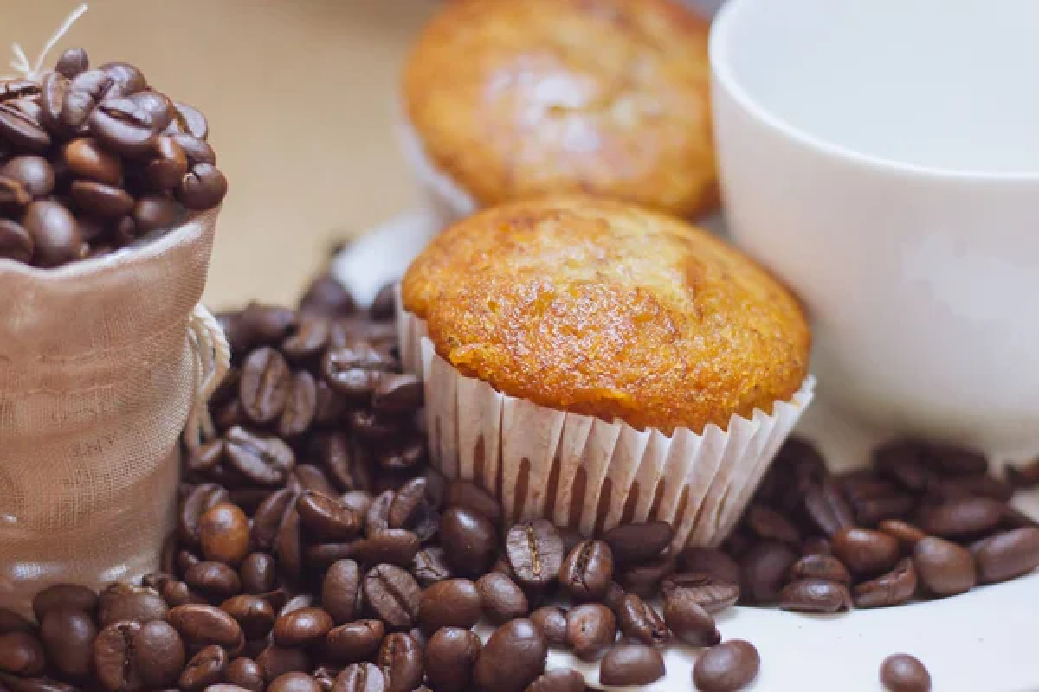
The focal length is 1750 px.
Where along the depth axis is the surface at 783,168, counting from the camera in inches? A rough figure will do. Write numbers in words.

Ten inches.

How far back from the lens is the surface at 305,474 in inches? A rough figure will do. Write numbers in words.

Ten inches.

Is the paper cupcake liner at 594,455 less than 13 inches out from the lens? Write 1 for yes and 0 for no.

1

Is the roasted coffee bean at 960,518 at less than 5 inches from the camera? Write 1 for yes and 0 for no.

0

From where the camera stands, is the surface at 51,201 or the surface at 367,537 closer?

The surface at 51,201.

